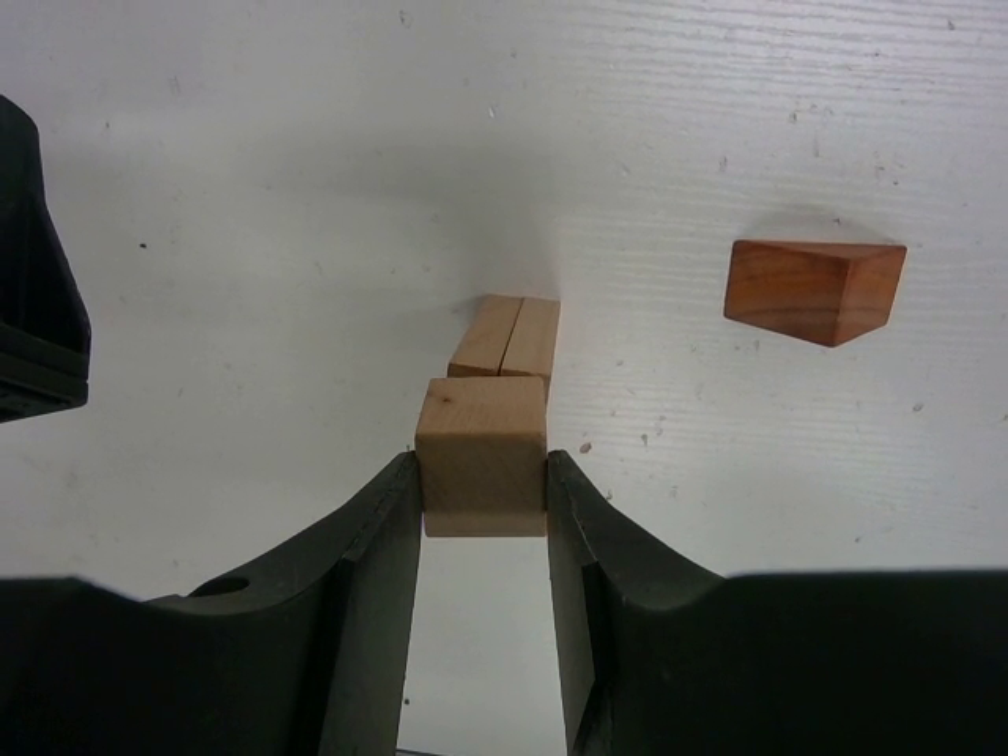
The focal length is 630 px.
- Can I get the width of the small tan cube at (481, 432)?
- 2.9 cm.
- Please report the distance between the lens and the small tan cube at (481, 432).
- 14.0 cm.
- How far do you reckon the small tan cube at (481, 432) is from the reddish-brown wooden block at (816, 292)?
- 13.2 cm.
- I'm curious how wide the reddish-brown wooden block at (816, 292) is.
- 3.3 cm.
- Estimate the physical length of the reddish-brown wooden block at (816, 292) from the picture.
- 5.8 cm.
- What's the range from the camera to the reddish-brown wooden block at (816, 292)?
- 20.4 cm.
